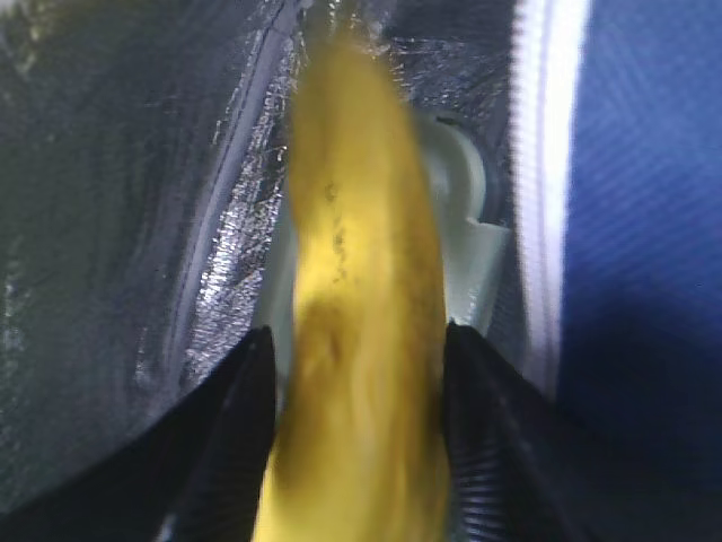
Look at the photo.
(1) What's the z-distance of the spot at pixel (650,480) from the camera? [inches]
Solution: about 2.6 in
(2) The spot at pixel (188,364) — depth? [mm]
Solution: about 288 mm
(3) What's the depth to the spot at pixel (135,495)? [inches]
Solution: about 2.5 in
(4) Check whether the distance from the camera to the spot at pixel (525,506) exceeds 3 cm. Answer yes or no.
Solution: yes
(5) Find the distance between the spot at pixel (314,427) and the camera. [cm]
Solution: about 10.2 cm
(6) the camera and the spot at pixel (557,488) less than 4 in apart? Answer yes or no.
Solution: yes
